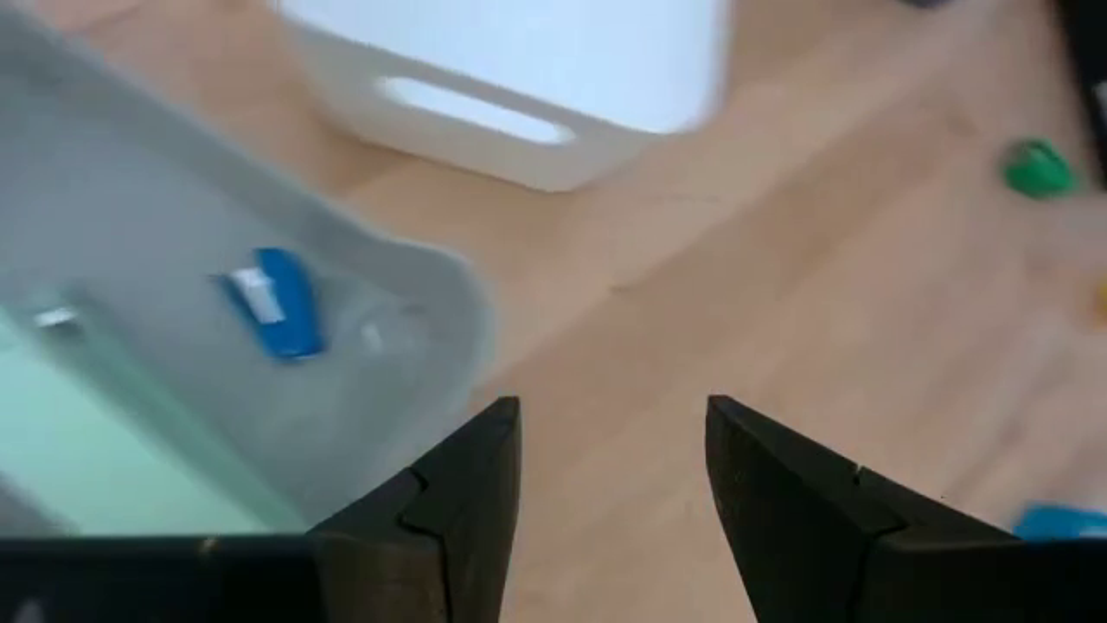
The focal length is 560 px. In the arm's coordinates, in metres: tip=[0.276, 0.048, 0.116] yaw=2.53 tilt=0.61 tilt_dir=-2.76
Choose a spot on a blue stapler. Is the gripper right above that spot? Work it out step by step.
Blue stapler: at (277, 312)
Going straight down, the gripper lands at: (473, 409)
Error right in the picture ~ -0.071 m
Error up in the picture ~ 0.033 m
Picture right, in the arm's axes = (cos(yaw), sin(yaw)) = (cos(2.53), sin(2.53)) = (-0.819, 0.574)
Picture up, in the arm's axes = (-sin(yaw), cos(yaw)) = (-0.574, -0.819)
Move = error right * picture right + error up * picture up = -0.071 * (-0.819, 0.574) + 0.033 * (-0.574, -0.819) = (0.039, -0.068) m
New position = tip + move = (0.276, 0.048) + (0.039, -0.068) = (0.315, -0.020) m
Length of the move = sqrt(0.039**2 + (-0.068)**2) = 0.078 m
Lined up (within 0.02 m)? 0.078 >= 0.02, so no
